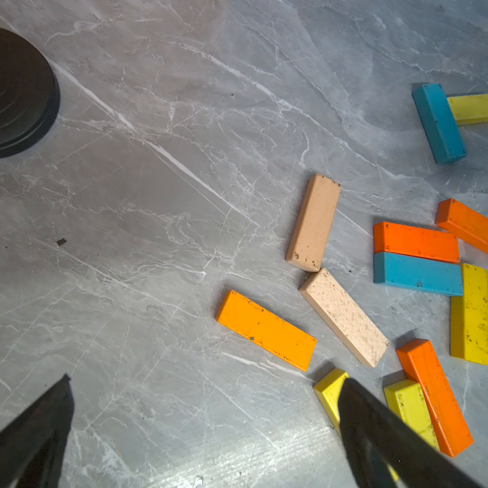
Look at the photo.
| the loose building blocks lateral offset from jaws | Right by 122 mm. |
